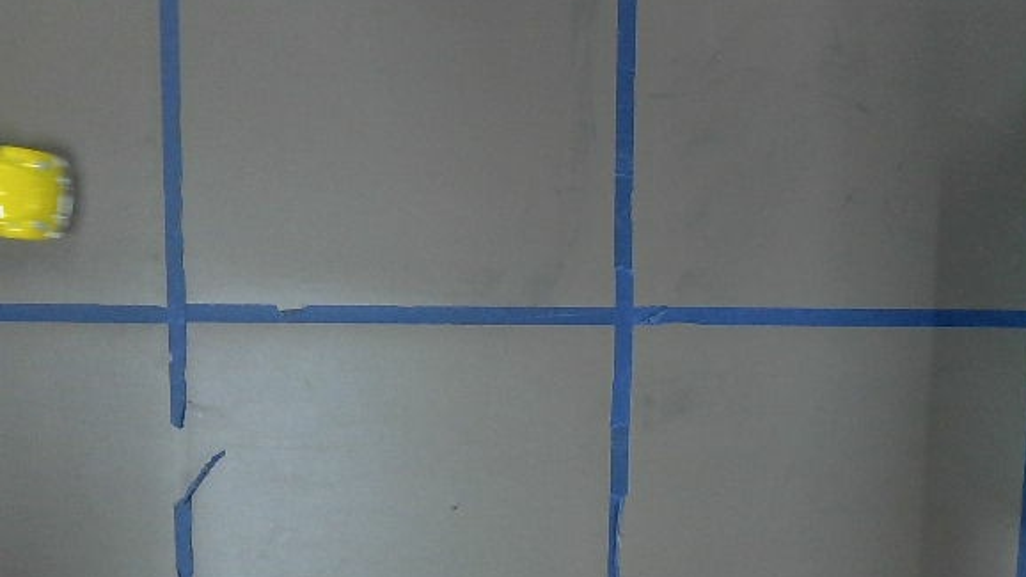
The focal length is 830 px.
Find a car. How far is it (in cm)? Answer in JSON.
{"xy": [31, 192], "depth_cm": 42.8}
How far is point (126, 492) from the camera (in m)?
0.465
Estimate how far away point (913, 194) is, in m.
0.457
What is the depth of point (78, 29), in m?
0.438
